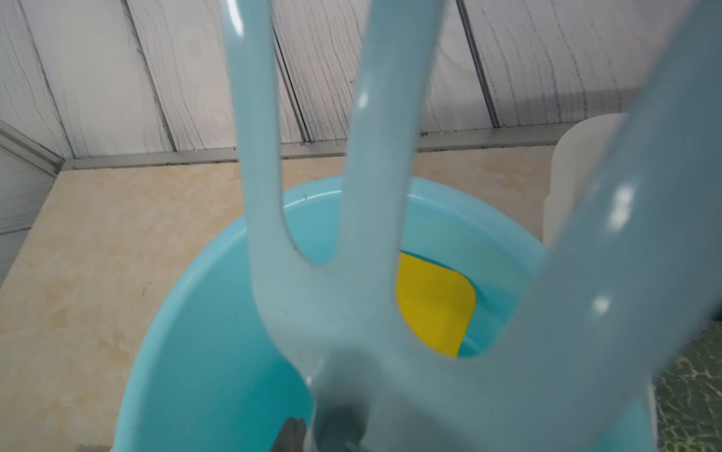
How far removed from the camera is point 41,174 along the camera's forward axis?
55.0 centimetres

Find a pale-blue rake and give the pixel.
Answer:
(364, 274)

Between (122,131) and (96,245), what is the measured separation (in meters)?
0.16

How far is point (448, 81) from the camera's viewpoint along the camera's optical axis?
1.105ft

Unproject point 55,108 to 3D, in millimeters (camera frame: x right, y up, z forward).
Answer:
(-436, 155, 450)

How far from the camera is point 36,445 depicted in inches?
14.07

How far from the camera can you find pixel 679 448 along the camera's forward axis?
0.528 feet

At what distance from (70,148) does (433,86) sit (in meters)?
0.59

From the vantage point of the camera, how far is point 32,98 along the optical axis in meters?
0.44

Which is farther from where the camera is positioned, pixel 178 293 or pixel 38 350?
pixel 38 350

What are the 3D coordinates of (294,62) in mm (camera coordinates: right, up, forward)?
(-70, 156, 344)

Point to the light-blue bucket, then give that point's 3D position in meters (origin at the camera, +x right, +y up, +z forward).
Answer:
(177, 378), at (-0.096, -0.074, 0.166)

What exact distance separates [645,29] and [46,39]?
586 mm

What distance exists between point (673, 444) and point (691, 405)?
0.061 ft

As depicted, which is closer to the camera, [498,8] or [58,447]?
[498,8]

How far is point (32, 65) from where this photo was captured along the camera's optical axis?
1.283 ft

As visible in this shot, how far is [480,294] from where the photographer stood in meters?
0.18

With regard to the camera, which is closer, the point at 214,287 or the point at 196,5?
the point at 214,287

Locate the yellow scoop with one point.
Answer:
(434, 306)

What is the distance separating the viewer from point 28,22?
344 mm
